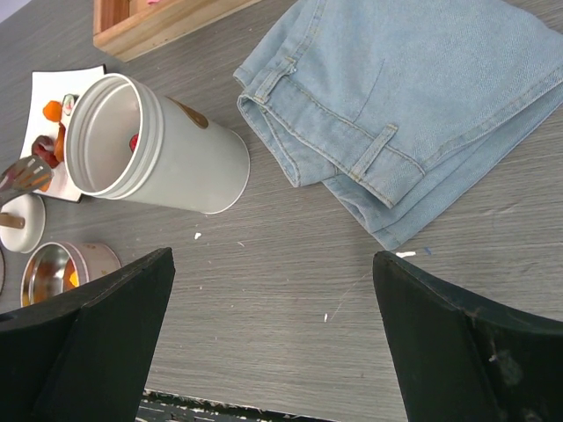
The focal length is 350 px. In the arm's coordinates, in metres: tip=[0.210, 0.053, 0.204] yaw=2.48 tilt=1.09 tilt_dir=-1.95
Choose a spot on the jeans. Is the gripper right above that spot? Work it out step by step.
Jeans: pixel (390, 101)
Spot straight below the gripper: (373, 260)
Error right in the picture ≈ 0.024 m
Error up in the picture ≈ 0.143 m
Picture right, in the arm's axes = (cos(yaw), sin(yaw)) = (cos(2.48), sin(2.48)) = (-0.789, 0.614)
Picture up, in the arm's axes = (-sin(yaw), cos(yaw)) = (-0.614, -0.789)
Move = error right × picture right + error up × picture up = 0.024 × (-0.789, 0.614) + 0.143 × (-0.614, -0.789) = (-0.107, -0.098) m
Goal = tip + move = (0.210, 0.053) + (-0.107, -0.098) = (0.103, -0.045) m
Distance to move = √((-0.107)² + (-0.098)²) = 0.145 m
Lined up (within 0.02 m)? 0.145 ≥ 0.02, so no
